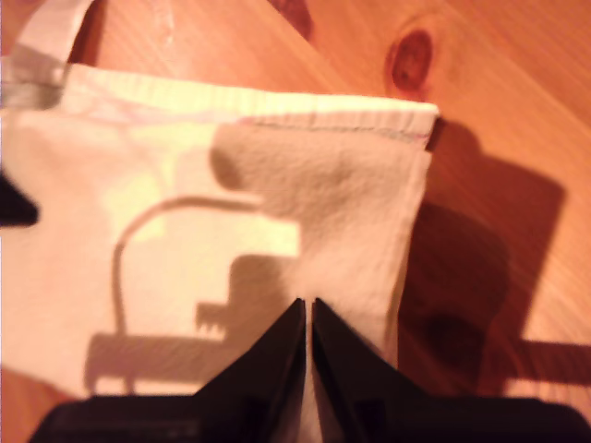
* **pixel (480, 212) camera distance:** 15.0 cm
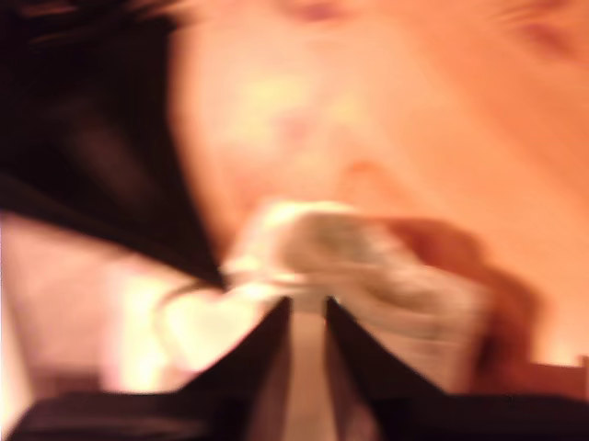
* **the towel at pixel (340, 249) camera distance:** 22.2 cm
